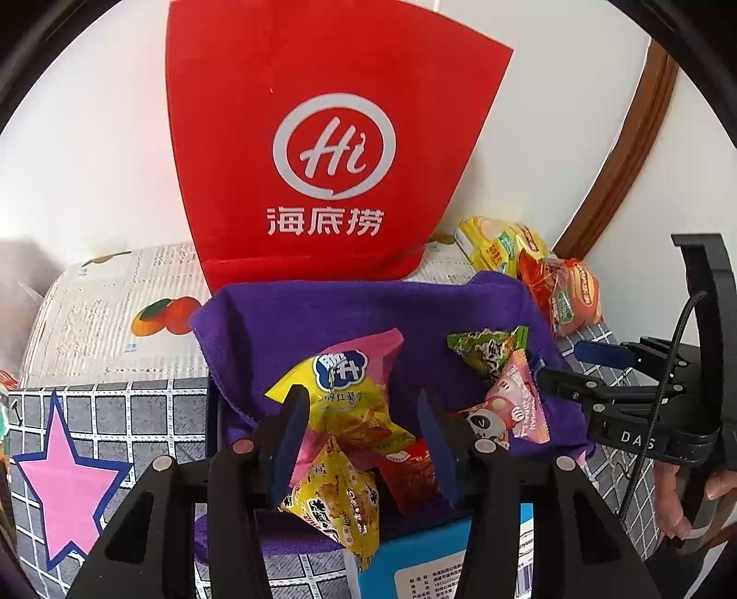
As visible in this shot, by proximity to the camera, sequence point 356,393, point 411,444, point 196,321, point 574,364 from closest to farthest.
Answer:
1. point 356,393
2. point 411,444
3. point 196,321
4. point 574,364

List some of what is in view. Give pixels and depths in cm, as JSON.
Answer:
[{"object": "yellow-and-pink packet", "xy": [351, 391], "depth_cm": 15.6}, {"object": "yellow packet", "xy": [337, 502], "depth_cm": 11.4}]

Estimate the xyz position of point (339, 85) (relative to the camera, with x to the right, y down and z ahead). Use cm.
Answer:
(-1.4, -14.0, 12.4)

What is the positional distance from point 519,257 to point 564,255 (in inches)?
13.62

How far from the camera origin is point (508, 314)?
0.29m

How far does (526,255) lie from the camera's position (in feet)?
1.05

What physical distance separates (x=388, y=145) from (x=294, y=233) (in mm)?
104

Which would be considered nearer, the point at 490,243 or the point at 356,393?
the point at 356,393

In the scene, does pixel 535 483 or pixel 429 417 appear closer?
pixel 535 483

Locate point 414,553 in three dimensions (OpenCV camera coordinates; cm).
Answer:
(2.7, 12.6, 11.1)

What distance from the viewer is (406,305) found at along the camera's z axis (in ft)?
0.89

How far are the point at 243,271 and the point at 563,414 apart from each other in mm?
344

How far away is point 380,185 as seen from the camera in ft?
0.65

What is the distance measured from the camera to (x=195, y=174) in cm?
15.0

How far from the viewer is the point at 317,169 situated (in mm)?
175

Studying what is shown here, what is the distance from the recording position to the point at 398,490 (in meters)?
0.17

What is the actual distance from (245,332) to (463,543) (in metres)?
0.23

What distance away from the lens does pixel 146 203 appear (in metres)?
0.24
